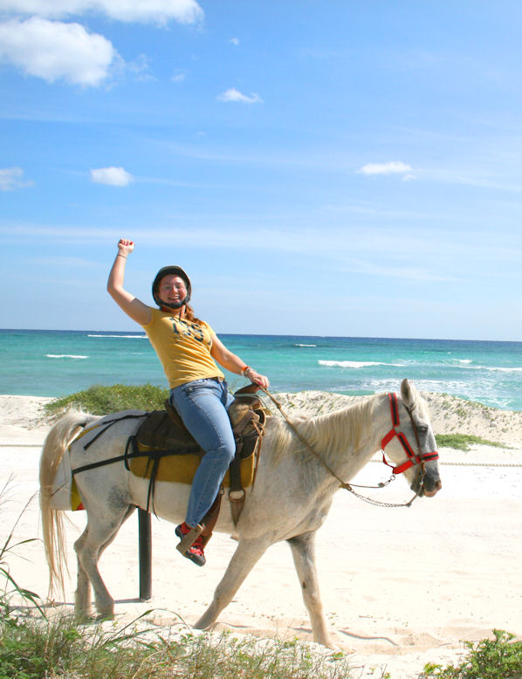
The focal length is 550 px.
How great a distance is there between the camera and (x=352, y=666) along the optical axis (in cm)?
296

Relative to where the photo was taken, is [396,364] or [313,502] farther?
[396,364]

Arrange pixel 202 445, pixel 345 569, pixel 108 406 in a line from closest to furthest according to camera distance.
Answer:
pixel 202 445
pixel 345 569
pixel 108 406

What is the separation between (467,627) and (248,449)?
2210 millimetres

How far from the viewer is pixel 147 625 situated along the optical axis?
11.4 feet

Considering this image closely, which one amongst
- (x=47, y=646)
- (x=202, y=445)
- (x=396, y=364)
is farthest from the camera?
(x=396, y=364)

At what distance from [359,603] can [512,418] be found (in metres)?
13.8

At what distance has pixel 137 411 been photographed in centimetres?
420

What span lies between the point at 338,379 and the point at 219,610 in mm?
32072

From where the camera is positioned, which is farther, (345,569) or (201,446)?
(345,569)

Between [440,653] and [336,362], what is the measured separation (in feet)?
148

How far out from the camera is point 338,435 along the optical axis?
367 centimetres

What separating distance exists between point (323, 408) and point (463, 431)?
162 inches

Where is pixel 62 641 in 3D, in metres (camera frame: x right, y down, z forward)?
(-0.93, 1.42, 2.57)

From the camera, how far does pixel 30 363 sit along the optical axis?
132 feet

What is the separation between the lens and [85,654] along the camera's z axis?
2.53 m

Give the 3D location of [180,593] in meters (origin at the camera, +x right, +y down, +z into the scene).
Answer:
(-0.70, 2.19, 4.72)

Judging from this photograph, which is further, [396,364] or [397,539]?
[396,364]

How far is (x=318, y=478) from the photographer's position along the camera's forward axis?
11.9 feet

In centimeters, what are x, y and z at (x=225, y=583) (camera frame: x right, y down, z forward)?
(-23, 157, 352)

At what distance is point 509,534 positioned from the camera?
6320 millimetres

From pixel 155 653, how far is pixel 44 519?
1.95 m

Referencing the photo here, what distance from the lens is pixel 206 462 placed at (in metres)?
3.44
